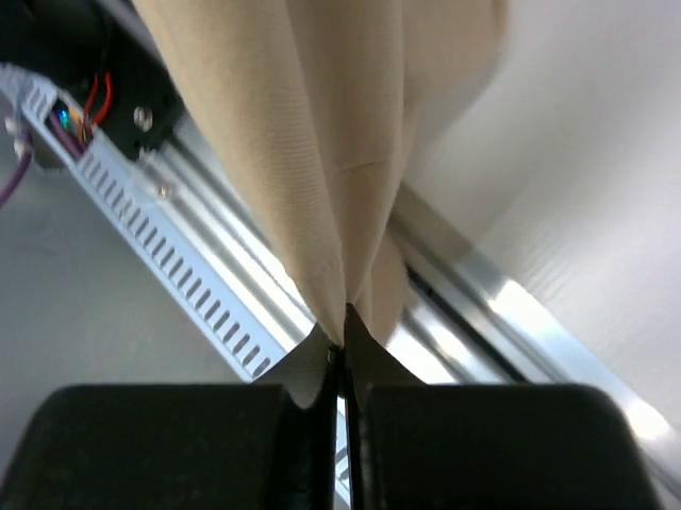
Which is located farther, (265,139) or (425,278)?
(425,278)

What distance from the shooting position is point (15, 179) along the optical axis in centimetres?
36.0

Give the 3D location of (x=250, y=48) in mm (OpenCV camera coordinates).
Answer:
(-21, -47, 92)

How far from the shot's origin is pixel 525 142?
0.755 feet

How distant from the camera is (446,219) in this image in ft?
0.804

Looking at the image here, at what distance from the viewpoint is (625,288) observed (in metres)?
0.216

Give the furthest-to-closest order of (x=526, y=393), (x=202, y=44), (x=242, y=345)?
(x=242, y=345) > (x=202, y=44) > (x=526, y=393)

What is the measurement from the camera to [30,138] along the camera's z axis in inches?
14.01

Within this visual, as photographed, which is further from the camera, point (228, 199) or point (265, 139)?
point (228, 199)

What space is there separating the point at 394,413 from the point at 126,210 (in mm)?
342

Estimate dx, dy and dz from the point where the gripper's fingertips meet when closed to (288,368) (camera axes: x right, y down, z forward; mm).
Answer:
(-10, 4, -60)

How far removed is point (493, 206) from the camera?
9.30 inches

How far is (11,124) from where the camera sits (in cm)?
36.3

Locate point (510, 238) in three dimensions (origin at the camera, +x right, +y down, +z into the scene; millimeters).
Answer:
(93, -12, 234)

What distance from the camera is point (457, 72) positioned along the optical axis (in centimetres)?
23.2

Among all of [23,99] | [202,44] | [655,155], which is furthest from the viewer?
[23,99]

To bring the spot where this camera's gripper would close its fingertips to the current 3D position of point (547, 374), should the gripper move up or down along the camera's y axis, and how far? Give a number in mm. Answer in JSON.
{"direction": "down", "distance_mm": 44}

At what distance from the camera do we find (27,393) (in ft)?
1.188

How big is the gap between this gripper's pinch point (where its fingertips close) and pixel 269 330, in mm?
146

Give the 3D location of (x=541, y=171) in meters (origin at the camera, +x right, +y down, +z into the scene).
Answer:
(0.108, -0.049, 0.228)

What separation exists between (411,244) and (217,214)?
5.49 inches

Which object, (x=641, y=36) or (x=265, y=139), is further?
(x=641, y=36)

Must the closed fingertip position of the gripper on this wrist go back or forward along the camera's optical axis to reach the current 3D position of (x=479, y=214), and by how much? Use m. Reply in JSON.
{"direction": "forward", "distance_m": 0.090}

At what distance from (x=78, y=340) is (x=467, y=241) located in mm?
319

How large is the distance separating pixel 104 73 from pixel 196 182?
11.3 centimetres

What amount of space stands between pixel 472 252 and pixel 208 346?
19.5 centimetres

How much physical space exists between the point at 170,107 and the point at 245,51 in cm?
23.6
